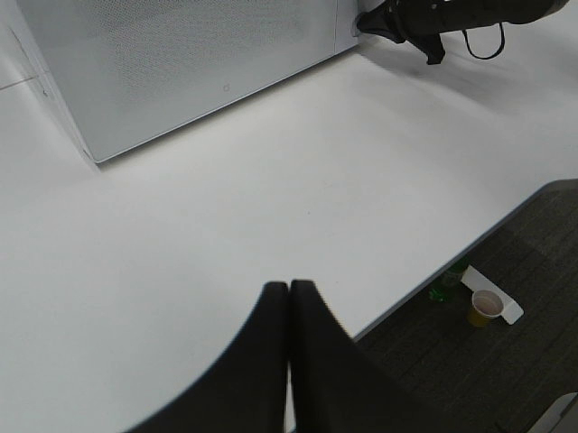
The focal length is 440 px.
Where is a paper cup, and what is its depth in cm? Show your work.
Position in the image: (486, 308)
Edge pixels: (481, 327), (490, 291)
Span in the image = √((490 − 481)² + (327 − 291)²) = 37 px
Actual span ≈ 9.6 cm
Depth = focal length × actual span / span in the image = 440 × 9.6 / 37 = 114.2 cm
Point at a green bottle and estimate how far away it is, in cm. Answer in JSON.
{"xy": [442, 289], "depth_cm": 120.2}
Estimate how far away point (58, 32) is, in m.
0.394
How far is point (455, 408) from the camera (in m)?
1.033
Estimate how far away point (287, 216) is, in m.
0.462
